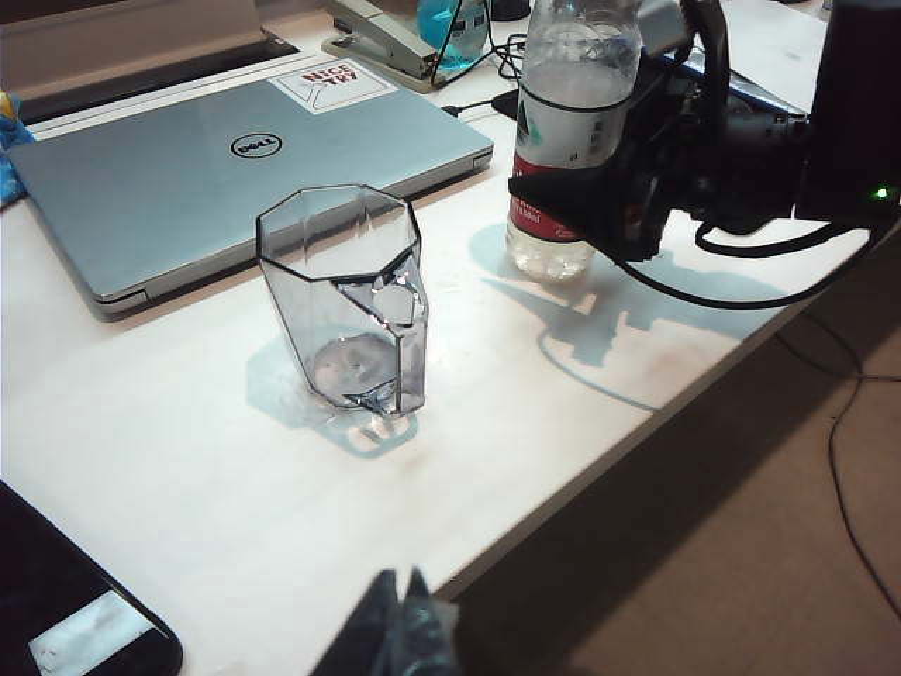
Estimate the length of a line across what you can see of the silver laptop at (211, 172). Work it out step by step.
True span ≈ 32.0 cm
Opposite edges: (52, 239), (408, 91)
Span in the image = √((408 - 52)² + (239 - 91)²) = 386 px
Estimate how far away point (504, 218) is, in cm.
49.3
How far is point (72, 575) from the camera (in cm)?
27.9
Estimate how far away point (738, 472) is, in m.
1.218
